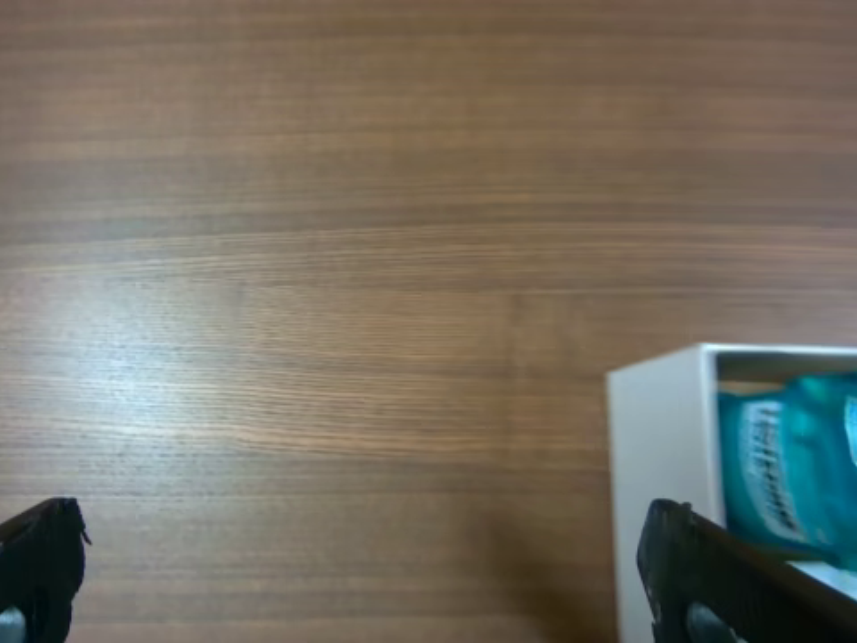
<question>Looking at the image, does the blue mouthwash bottle sit to the right of the end effector? (yes/no)</question>
<answer>yes</answer>
<question>Question for the scene: gripper goes 22 centimetres ahead in its facing direction — is the blue mouthwash bottle still beyond it? (yes/no)</question>
<answer>no</answer>
